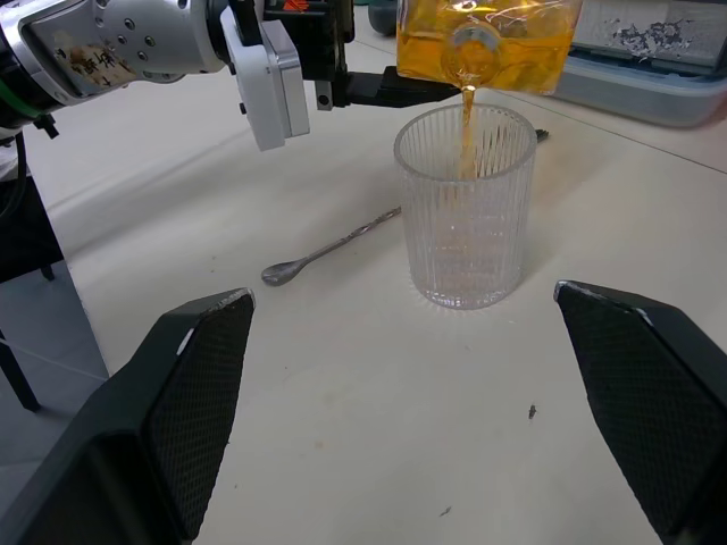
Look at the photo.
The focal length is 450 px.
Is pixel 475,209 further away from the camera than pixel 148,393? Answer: Yep.
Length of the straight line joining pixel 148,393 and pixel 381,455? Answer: 168 mm.
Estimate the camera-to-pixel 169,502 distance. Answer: 63 mm.
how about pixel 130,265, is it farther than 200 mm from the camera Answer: Yep.
